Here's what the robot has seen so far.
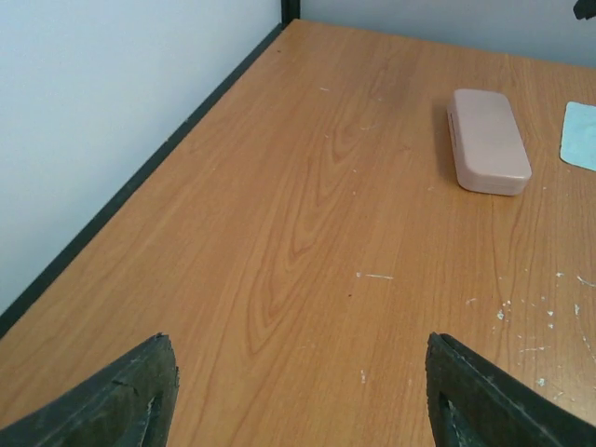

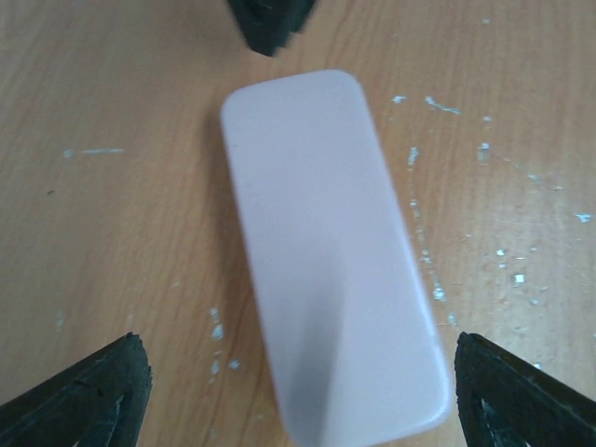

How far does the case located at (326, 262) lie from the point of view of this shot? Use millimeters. The camera is 150 mm from the case located at (326, 262).
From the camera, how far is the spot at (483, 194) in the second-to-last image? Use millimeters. It's roughly 398 mm from the lens.
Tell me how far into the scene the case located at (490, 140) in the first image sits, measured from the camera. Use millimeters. Maybe 407 mm.
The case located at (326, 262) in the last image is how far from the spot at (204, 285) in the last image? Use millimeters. roughly 67 mm
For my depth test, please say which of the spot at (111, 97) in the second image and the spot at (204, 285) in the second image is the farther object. The spot at (111, 97) in the second image is further.
